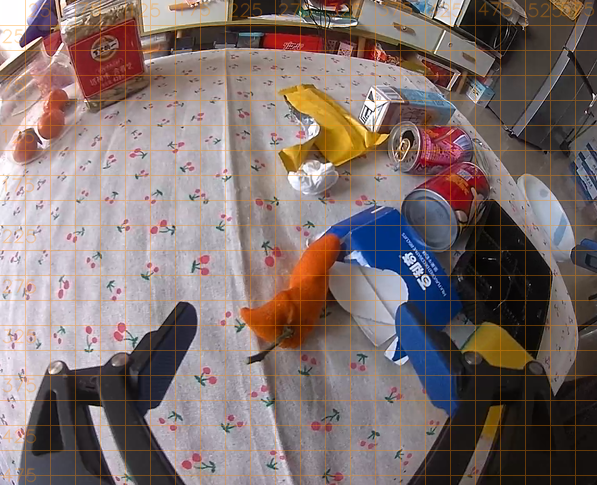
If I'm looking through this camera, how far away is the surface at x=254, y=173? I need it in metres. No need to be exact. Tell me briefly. Looks like 0.19 metres.
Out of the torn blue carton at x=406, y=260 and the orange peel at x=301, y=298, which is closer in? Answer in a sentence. The orange peel is the nearer one.
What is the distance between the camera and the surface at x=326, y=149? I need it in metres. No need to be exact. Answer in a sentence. It's 0.21 metres away.
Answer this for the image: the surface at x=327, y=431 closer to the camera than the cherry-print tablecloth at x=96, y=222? yes
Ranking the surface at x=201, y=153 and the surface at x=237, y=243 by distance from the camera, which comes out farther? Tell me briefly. The surface at x=201, y=153.
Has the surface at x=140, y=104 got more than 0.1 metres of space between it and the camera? yes
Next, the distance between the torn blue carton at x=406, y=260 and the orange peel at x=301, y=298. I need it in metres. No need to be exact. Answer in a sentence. It's about 0.08 metres.
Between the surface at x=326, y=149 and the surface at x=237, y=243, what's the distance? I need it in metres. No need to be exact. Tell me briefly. Around 0.12 metres, point to point.
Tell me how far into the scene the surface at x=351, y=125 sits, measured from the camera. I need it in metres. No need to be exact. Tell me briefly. Estimated at 0.23 metres.
